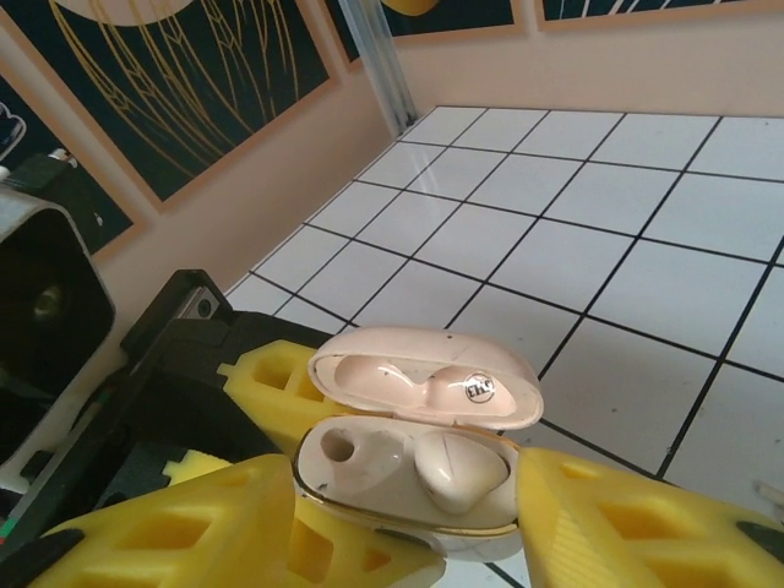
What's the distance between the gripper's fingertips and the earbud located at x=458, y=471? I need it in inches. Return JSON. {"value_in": 0.4}
